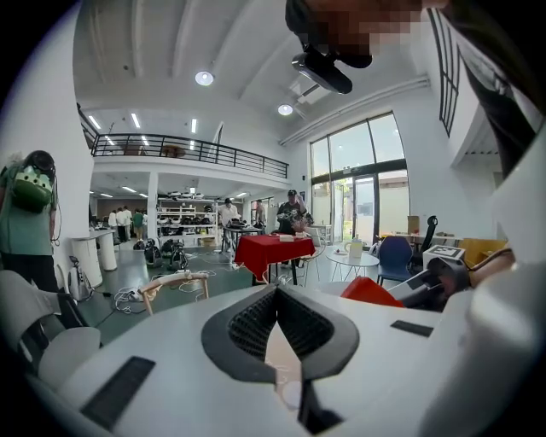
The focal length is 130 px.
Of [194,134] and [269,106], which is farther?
[194,134]

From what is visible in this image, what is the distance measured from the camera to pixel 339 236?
4.34m

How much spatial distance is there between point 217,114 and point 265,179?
10.877 ft

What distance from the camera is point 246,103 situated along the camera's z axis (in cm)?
417.1

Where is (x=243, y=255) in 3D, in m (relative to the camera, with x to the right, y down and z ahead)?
(-0.408, 0.443, 1.604)

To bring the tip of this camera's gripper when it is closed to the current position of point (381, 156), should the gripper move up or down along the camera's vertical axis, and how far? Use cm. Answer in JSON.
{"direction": "up", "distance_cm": 198.7}

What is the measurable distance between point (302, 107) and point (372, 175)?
12.381 ft

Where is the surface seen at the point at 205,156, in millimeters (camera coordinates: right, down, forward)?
(-2359, -2173, 3779)

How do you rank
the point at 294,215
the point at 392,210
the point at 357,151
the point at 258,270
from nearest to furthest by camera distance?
the point at 258,270, the point at 294,215, the point at 392,210, the point at 357,151

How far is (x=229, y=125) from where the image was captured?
4.32 meters

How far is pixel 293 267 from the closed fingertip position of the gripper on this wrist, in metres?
1.62

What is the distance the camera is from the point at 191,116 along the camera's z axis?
12.748ft

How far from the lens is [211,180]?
4.16 metres

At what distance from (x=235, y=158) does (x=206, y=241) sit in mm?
3118

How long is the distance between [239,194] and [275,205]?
2.10 m

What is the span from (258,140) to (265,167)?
1267 mm

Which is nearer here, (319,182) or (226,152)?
(226,152)

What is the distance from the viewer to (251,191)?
241.47 inches

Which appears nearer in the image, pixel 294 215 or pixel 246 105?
pixel 294 215

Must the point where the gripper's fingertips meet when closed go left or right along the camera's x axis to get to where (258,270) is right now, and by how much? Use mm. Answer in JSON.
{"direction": "left", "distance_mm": 179}

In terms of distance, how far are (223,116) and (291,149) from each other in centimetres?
326.5

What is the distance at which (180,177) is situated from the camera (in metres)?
3.58

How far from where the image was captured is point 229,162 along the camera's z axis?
14.570ft

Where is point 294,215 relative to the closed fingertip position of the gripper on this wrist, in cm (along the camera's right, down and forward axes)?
(31.4, -14.7, 202.9)

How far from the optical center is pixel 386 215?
3092 mm

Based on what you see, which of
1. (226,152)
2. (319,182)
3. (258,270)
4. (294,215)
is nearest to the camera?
(258,270)

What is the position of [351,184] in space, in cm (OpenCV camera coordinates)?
(255.4, -123.3, 393.6)
